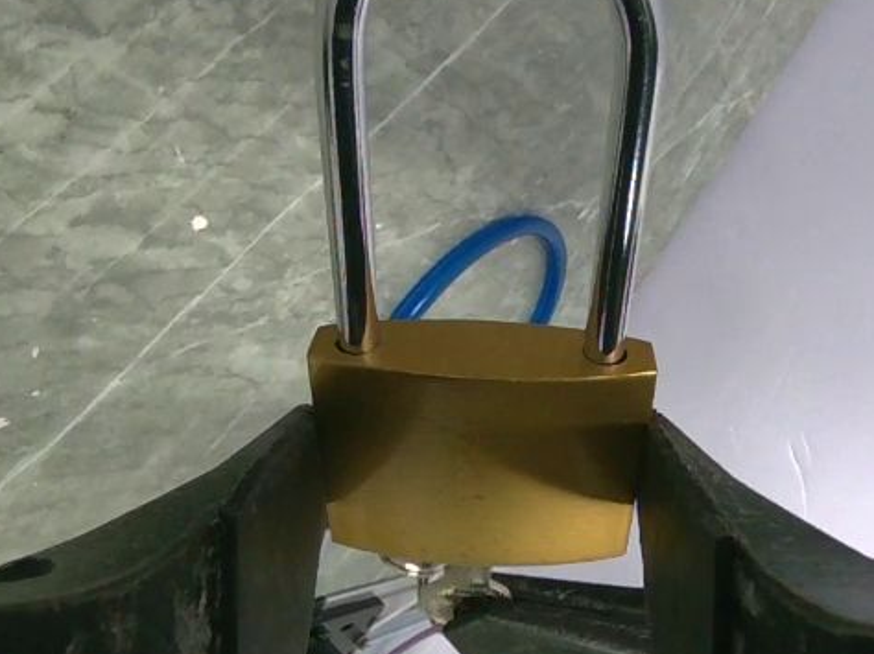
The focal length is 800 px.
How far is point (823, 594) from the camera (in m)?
0.069
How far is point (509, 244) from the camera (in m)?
0.481
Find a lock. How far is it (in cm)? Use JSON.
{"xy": [482, 415], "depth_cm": 12.8}
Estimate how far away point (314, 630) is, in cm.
55.3
